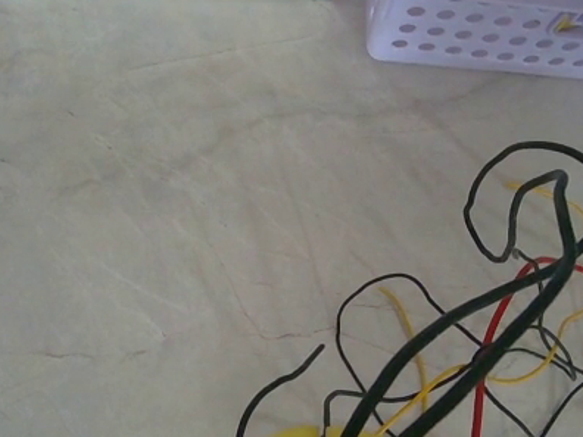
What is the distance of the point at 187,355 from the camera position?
278 mm

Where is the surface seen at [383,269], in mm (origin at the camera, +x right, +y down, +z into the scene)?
(48, 27, 297)

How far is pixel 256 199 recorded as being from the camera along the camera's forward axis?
0.30 meters

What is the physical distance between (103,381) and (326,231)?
5.11 inches

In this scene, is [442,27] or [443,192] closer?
[442,27]

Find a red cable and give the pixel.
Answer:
[480,393]

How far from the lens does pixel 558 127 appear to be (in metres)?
0.33

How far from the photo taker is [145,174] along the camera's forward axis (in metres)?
0.30

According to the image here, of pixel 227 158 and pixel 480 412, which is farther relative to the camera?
pixel 227 158

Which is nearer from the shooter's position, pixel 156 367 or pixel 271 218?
pixel 156 367

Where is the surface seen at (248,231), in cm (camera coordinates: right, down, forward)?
(-2.2, 0.7, 29.7)

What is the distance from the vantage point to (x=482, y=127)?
0.33 metres

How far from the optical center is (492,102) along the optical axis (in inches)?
13.02

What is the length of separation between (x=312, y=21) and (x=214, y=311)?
0.17 meters

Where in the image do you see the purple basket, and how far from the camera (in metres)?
(564, 34), 0.288 metres

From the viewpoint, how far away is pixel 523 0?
254mm

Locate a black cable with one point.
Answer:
(505, 306)

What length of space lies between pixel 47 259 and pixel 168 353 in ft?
0.24

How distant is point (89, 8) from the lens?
0.33 metres

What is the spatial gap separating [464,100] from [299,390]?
186mm
